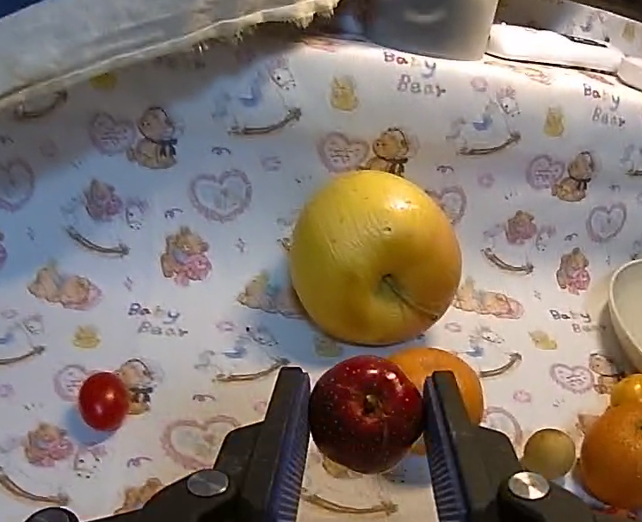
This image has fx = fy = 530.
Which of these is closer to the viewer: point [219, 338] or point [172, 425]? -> That's point [172, 425].
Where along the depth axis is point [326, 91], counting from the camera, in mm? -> That's 273mm.
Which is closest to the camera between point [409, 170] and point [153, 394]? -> Point [153, 394] is closest.
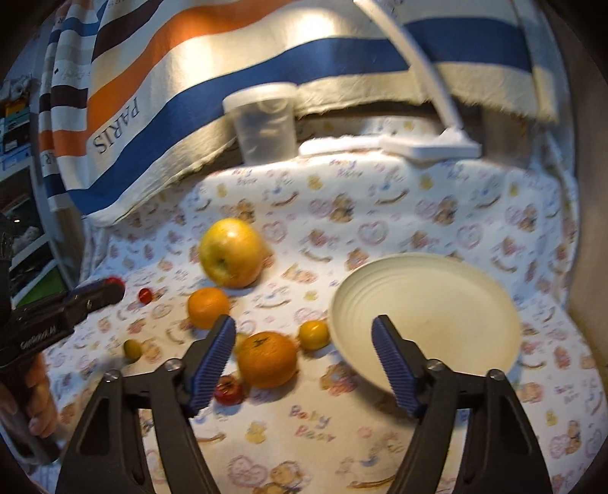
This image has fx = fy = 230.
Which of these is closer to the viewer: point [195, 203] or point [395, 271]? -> That's point [395, 271].
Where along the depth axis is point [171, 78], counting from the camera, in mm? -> That's 207mm.
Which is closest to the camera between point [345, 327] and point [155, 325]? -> Point [345, 327] is closest.
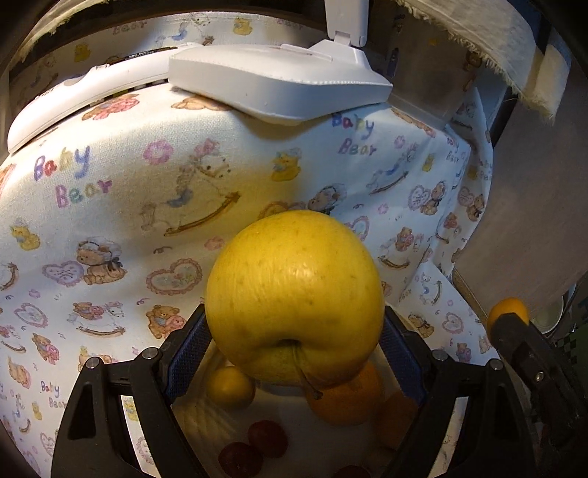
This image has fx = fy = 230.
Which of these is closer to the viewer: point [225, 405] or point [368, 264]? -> That's point [368, 264].
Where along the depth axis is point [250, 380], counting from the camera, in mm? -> That's 120mm.
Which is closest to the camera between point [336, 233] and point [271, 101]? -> Point [271, 101] is closest.
